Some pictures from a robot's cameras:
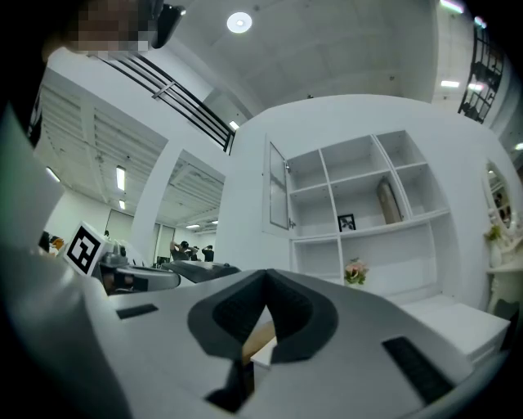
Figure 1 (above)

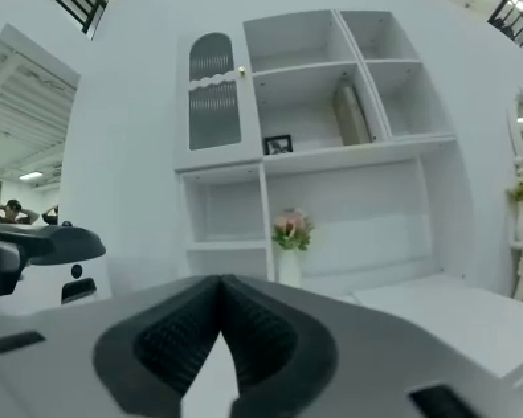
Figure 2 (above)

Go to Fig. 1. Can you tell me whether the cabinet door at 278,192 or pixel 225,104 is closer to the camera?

The cabinet door at 278,192

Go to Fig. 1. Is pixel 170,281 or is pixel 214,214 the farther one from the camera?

Pixel 214,214

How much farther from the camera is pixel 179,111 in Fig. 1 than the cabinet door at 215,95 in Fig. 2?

0.85 m

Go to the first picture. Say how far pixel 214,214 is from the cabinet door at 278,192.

3.73 m

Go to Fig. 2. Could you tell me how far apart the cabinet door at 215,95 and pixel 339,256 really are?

0.77 m

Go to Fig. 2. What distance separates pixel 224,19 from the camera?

0.89 m

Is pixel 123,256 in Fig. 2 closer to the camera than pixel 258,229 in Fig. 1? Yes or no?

Yes

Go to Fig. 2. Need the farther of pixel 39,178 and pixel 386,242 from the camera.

Pixel 39,178

